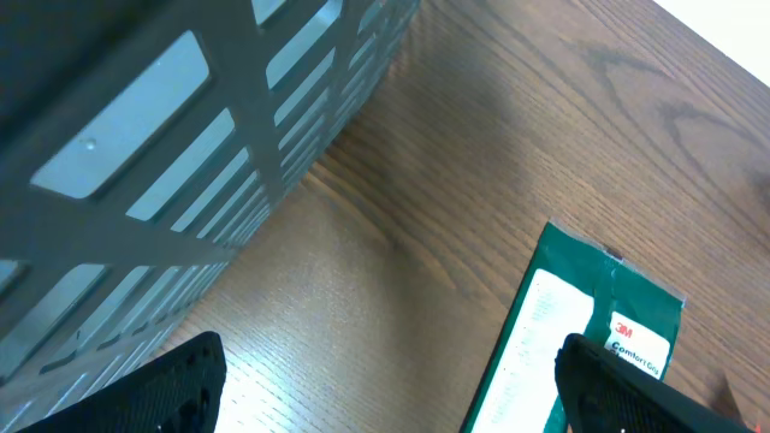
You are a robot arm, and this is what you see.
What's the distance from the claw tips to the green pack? 26.2 cm
